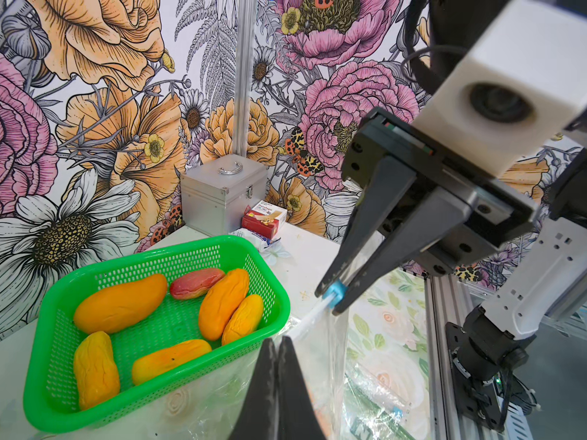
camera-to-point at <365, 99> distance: 0.694 m.
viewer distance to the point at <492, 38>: 0.078 m.
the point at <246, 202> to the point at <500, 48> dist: 0.729 m.
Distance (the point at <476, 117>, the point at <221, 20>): 0.764 m.
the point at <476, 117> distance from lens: 0.103 m.
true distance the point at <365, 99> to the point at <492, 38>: 0.683 m.
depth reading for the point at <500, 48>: 0.078 m.
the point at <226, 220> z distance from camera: 0.696 m.
